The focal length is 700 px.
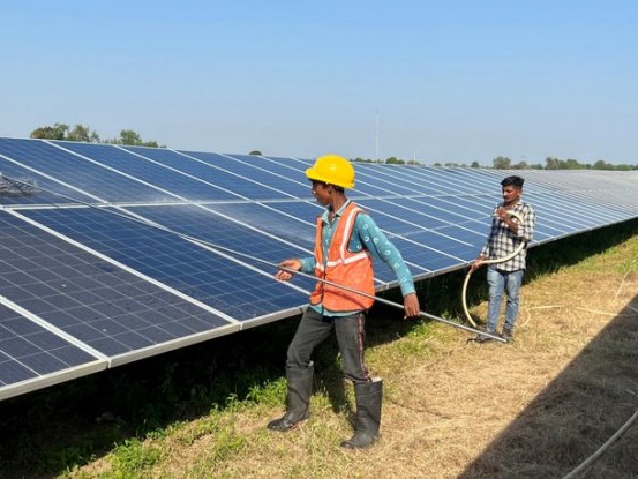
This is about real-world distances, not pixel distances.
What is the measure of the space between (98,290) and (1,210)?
5.44ft

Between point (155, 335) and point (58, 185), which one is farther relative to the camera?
point (58, 185)

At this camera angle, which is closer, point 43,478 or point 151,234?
point 43,478

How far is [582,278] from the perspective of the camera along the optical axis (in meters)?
13.4

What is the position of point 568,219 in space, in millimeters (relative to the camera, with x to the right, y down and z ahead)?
(5127, -404, 14579)

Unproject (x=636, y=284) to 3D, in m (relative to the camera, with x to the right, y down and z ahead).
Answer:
(5.64, 0.80, 12.64)

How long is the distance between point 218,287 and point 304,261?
0.74 metres

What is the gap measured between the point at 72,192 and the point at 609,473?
5693mm

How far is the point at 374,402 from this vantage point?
536 centimetres

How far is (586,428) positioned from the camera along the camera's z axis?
5.96 metres

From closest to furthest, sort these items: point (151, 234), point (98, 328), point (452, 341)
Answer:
point (98, 328) → point (151, 234) → point (452, 341)

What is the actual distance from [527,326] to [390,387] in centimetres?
344

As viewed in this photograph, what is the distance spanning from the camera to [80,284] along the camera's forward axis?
16.6ft

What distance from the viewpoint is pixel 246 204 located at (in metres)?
9.06

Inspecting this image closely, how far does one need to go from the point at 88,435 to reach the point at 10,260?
151 centimetres

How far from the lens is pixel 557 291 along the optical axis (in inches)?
476

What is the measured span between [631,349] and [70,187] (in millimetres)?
6710

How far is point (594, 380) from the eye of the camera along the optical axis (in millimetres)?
7173

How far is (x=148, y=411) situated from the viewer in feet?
18.8

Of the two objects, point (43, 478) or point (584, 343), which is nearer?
point (43, 478)

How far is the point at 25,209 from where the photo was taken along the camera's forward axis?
20.5 ft

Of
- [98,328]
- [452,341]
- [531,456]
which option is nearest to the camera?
[98,328]

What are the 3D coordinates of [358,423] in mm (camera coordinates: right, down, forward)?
(308, 1446, 5512)
